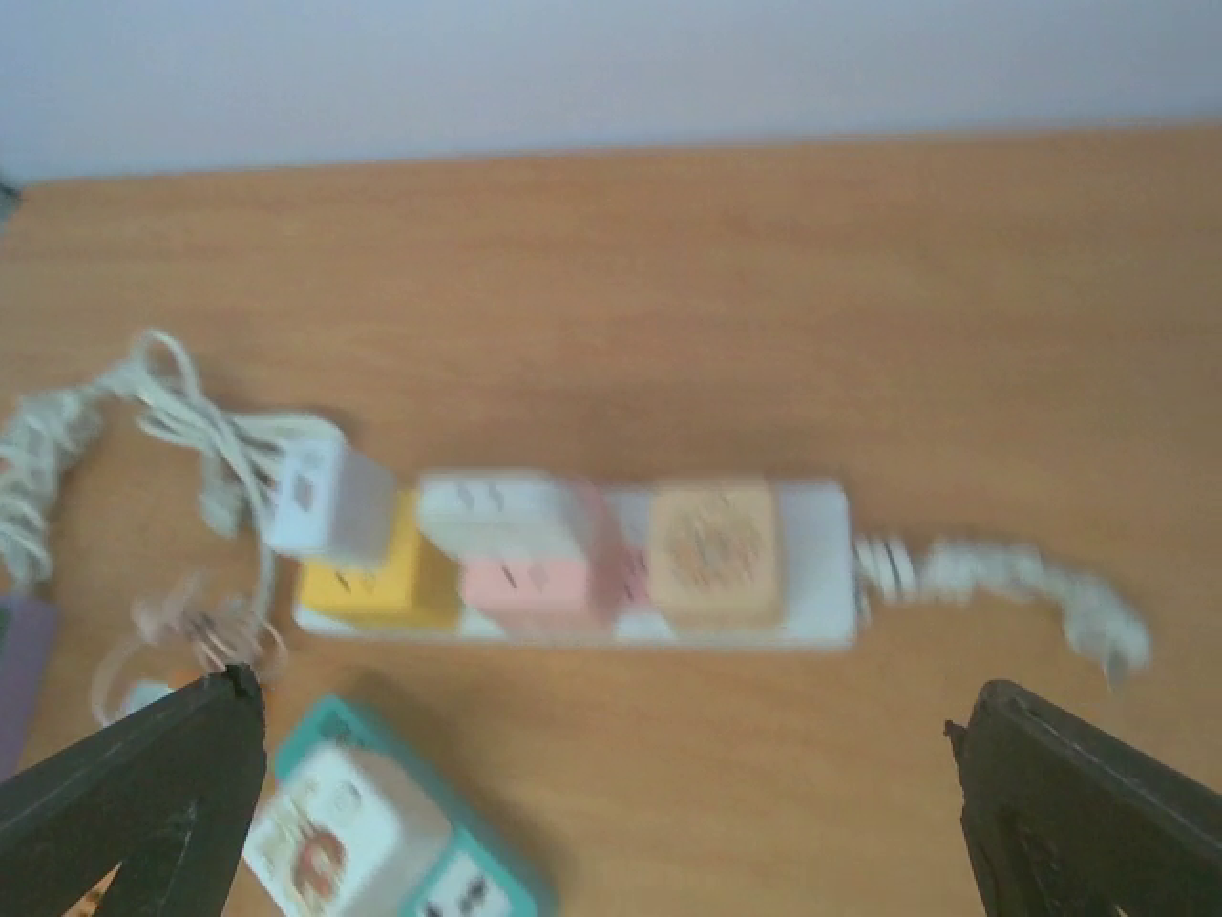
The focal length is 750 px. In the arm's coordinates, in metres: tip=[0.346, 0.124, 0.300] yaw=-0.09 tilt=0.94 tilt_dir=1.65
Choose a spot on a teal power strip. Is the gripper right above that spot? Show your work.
Teal power strip: at (478, 879)
Where the gripper would land: (754, 799)
Gap right in the picture: about -0.124 m
Gap up in the picture: about -0.033 m
Picture right, in the arm's axes = (cos(yaw), sin(yaw)) = (cos(-0.09), sin(-0.09)) = (0.996, -0.090)
Picture up, in the arm's axes = (-sin(yaw), cos(yaw)) = (0.090, 0.996)
Move = gap right * picture right + gap up * picture up = -0.124 * (0.996, -0.090) + (-0.033) * (0.090, 0.996) = (-0.126, -0.022) m
Goal = tip + move = (0.346, 0.124) + (-0.126, -0.022) = (0.220, 0.102) m
Length of the move = sqrt((-0.126)^2 + (-0.022)^2) = 0.128 m
Lined up (within 0.02 m)? 0.128 >= 0.02, so no
